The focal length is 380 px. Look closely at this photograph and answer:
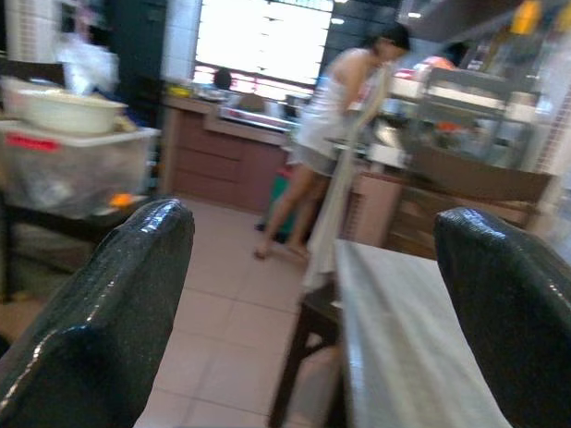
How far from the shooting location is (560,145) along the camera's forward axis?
1051 mm

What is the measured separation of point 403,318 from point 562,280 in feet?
0.927

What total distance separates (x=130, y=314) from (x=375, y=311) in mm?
296

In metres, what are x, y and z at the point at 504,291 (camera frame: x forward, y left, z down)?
(0.072, -0.042, 0.015)

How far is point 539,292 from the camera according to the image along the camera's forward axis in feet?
0.210

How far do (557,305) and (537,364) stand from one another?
12 millimetres

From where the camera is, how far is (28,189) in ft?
3.480

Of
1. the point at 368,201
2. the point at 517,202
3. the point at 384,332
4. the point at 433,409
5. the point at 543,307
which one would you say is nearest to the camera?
the point at 543,307

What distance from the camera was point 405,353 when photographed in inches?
10.96

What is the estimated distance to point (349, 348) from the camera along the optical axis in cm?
27.5

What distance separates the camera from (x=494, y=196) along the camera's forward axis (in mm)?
936

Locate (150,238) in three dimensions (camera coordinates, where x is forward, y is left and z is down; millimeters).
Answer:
(74, 27, 5)

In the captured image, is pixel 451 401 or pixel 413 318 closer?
pixel 451 401

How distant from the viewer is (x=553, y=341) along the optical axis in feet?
0.205

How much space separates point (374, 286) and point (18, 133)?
40.57 inches

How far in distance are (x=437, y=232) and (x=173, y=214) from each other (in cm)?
6.8

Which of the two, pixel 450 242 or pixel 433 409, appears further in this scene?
pixel 433 409

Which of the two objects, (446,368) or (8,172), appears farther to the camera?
(8,172)

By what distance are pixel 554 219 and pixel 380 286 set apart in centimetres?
94.7

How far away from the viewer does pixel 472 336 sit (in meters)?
0.086

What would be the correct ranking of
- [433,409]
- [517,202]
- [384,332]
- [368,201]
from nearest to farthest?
[433,409], [384,332], [517,202], [368,201]

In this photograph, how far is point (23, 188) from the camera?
41.85 inches

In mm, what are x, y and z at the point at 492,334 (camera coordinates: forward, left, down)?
(77, -42, 24)
